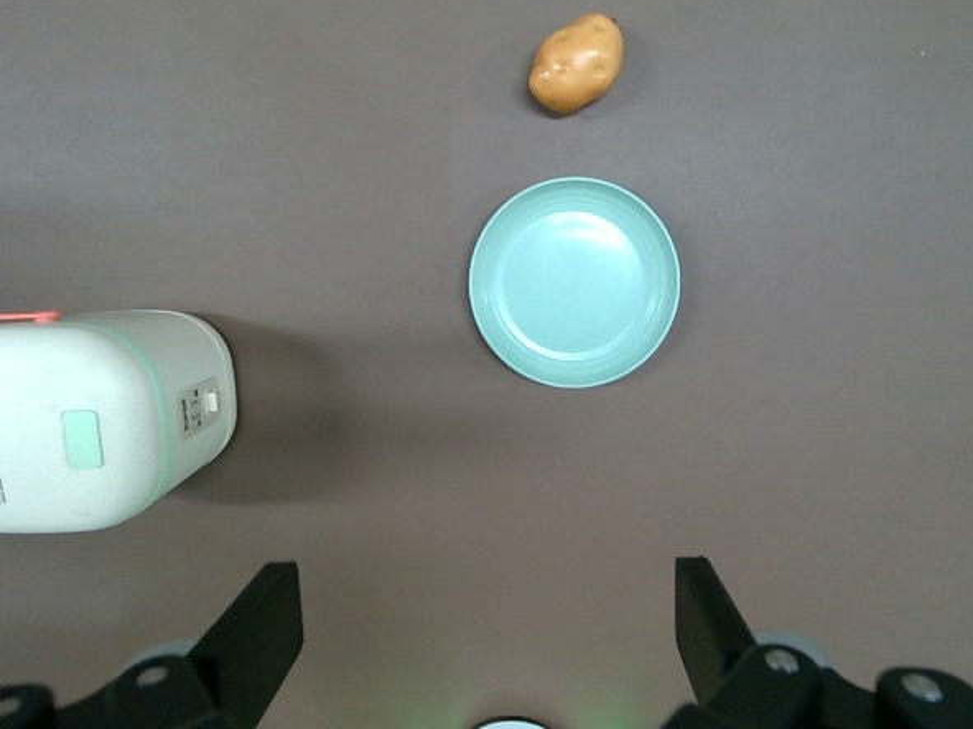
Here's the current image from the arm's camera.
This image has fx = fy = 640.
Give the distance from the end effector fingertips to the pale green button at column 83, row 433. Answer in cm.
44.2 centimetres.
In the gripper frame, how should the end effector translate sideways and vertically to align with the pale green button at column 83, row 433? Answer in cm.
32.2 centimetres to the left and 5.7 centimetres down.
